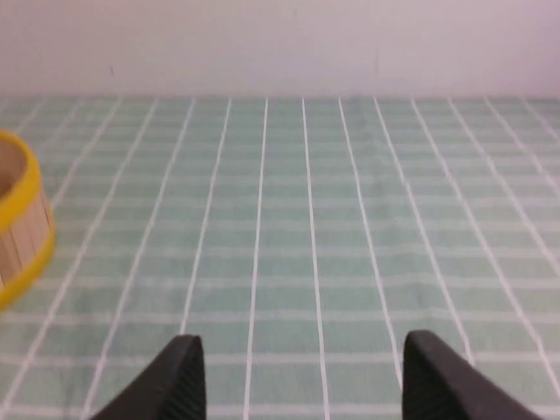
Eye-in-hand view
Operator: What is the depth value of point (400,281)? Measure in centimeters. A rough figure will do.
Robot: 44
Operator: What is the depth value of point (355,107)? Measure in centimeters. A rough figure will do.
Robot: 74
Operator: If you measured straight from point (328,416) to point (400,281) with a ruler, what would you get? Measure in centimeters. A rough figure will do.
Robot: 14
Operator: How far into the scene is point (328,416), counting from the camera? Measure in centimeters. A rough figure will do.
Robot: 34
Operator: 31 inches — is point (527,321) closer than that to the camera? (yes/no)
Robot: yes
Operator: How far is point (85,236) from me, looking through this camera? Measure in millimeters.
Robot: 499
